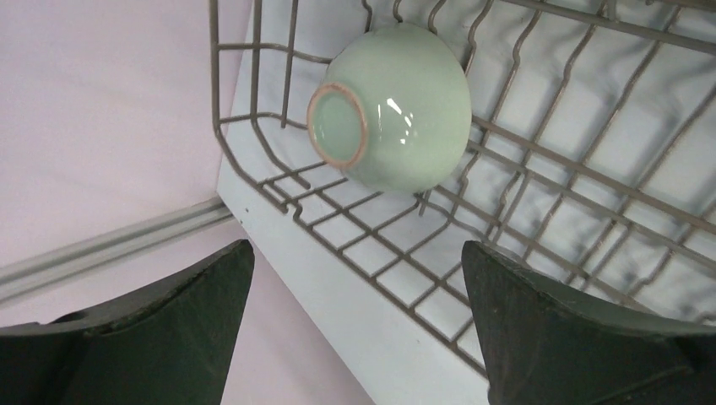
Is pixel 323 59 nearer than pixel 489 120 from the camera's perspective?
No

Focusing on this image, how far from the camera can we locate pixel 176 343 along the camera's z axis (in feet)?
0.287

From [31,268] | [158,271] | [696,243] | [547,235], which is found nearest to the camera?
[696,243]

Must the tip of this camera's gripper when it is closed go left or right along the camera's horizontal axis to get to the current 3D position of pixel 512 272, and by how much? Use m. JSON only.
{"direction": "right", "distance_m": 0.046}

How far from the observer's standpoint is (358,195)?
33.4 centimetres

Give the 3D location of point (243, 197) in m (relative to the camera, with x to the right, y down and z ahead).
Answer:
(-0.157, -0.007, 0.487)

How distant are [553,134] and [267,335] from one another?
0.417 meters

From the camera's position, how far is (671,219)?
0.185 meters

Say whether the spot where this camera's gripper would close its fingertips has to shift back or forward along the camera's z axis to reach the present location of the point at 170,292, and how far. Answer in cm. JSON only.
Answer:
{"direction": "back", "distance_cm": 5.9}

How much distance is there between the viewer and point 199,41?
34.8cm

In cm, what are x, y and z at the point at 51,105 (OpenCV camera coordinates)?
(-26.0, -8.2, 30.1)

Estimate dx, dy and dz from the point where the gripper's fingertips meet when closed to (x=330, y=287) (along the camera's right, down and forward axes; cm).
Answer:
(-3.2, 7.9, 26.8)

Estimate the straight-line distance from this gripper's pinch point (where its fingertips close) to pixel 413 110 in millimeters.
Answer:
102

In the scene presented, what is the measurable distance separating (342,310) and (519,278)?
0.339 metres

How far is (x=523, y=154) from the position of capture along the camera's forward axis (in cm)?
22.5

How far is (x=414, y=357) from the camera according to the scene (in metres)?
0.357

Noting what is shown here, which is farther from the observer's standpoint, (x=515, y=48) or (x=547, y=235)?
(x=547, y=235)

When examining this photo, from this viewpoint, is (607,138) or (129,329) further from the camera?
(607,138)

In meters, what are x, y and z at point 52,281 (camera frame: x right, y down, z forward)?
(-0.357, 0.091, 0.417)

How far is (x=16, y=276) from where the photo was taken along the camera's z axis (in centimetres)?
39.6

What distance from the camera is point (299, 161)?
37.6cm

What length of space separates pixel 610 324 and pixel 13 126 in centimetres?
41.0

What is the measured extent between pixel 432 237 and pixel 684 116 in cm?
16.5

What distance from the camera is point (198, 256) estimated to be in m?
0.515

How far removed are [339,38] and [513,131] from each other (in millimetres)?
153

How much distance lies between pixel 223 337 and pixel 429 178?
167 mm

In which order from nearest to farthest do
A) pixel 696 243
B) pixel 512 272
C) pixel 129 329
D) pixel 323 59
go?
pixel 129 329 → pixel 512 272 → pixel 696 243 → pixel 323 59
